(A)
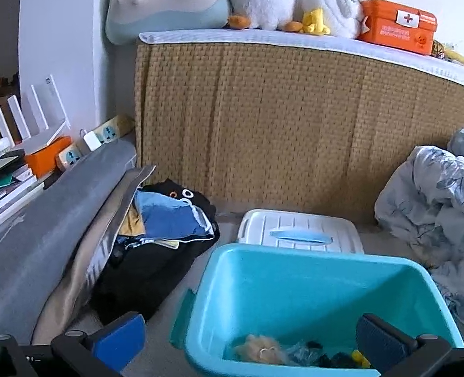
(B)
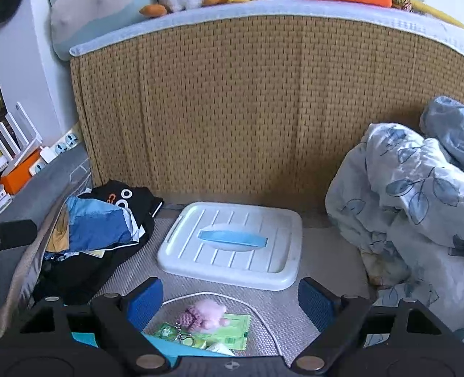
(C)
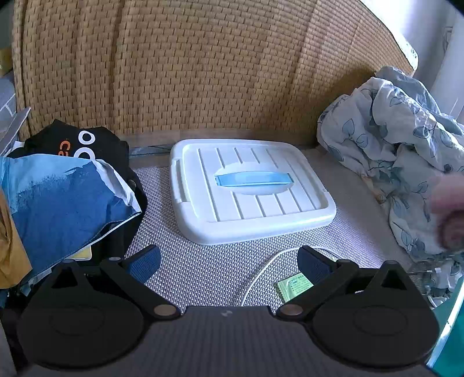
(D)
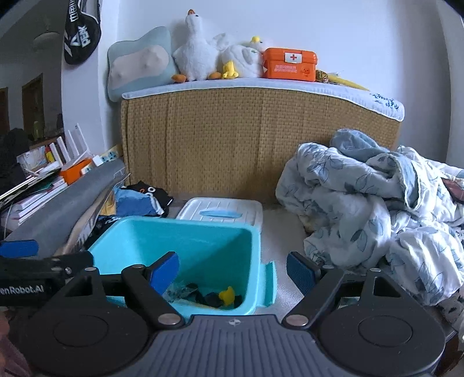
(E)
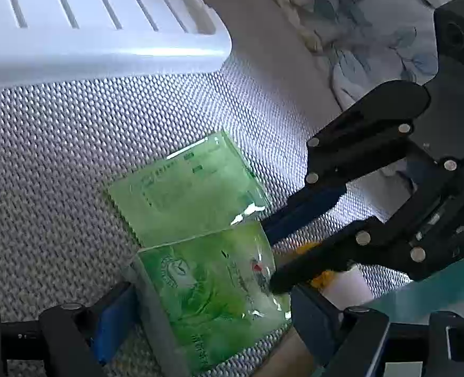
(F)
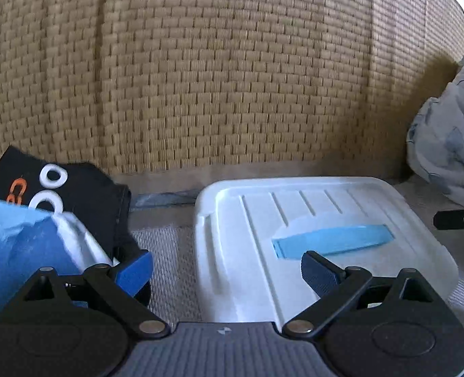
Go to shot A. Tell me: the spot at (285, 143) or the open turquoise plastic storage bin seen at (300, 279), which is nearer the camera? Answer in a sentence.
The open turquoise plastic storage bin seen at (300, 279) is closer to the camera.
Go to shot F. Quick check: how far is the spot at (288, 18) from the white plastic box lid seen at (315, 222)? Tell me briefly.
Just about 23.1 centimetres.
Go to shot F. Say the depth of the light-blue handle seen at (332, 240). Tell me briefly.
Roughly 21.9 centimetres.
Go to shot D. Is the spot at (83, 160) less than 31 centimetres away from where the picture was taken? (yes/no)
no
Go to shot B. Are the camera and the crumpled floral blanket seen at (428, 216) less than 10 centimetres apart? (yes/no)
no
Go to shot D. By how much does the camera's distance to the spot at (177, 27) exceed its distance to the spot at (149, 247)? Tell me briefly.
Roughly 27.5 centimetres.
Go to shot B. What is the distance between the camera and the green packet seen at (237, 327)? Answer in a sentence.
The depth is 36.4 centimetres.
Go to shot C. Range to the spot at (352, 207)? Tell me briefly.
About 36.8 centimetres from the camera.
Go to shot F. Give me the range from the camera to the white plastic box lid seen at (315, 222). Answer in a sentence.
I'd say 23.8 centimetres.
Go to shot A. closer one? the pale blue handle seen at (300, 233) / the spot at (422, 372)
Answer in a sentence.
Pretty sure it's the spot at (422, 372).
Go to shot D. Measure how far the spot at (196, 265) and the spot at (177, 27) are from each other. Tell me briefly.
93.9 centimetres
